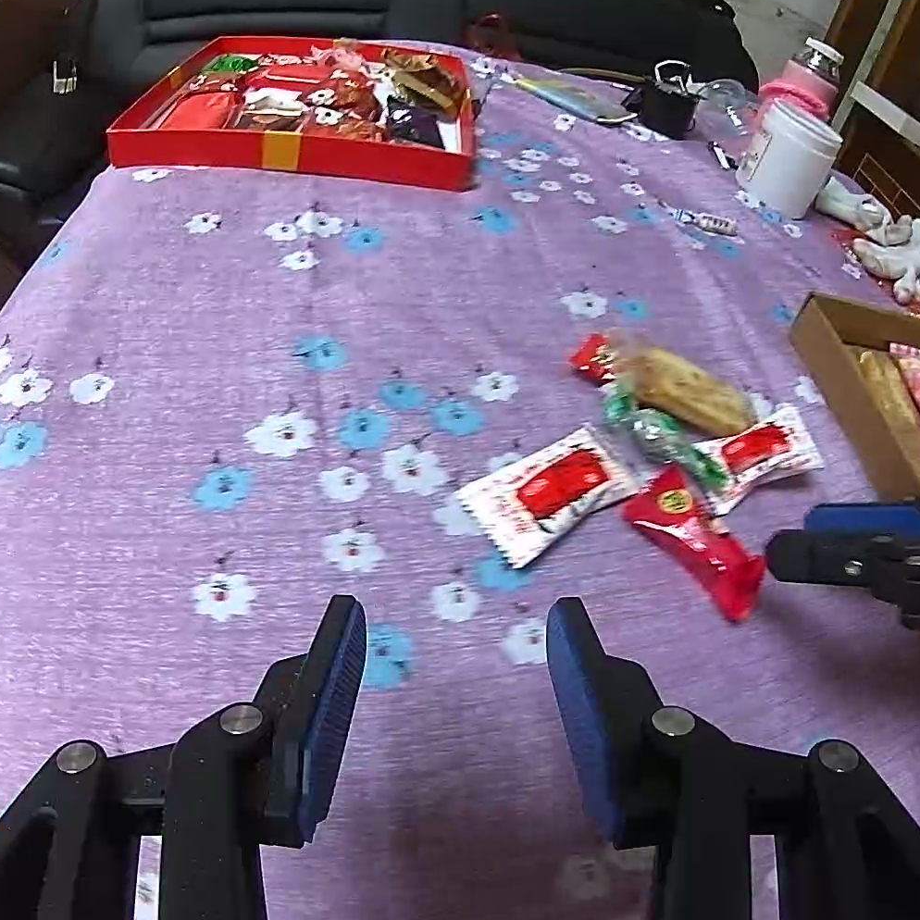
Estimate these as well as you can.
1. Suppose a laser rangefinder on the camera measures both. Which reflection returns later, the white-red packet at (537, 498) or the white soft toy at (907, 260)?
The white soft toy
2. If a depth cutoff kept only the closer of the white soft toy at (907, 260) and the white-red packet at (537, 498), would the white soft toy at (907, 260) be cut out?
Yes
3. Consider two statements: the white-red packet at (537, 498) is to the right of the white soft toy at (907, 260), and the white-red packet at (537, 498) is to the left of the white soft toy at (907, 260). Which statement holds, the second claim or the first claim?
The second claim
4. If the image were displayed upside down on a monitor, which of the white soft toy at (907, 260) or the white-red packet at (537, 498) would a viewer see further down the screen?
The white soft toy
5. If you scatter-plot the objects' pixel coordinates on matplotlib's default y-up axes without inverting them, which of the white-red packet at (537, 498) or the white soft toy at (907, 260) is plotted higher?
The white-red packet
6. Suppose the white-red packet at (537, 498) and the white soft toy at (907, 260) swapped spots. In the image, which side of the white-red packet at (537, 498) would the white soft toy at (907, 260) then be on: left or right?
Left
